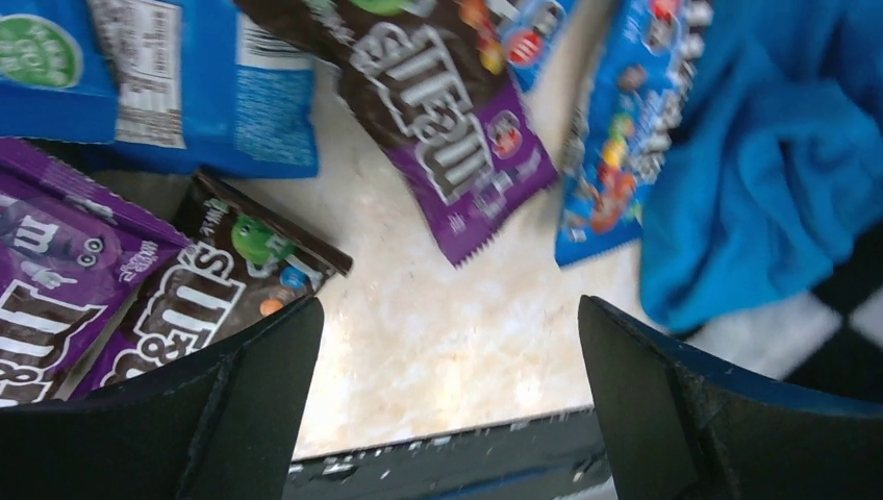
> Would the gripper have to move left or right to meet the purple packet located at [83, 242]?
Left
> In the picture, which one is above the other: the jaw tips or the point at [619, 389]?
The jaw tips
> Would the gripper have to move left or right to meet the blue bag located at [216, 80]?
Left
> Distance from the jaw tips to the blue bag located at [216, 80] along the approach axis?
Approximately 2.6cm
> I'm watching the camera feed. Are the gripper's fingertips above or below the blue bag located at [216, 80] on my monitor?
Below
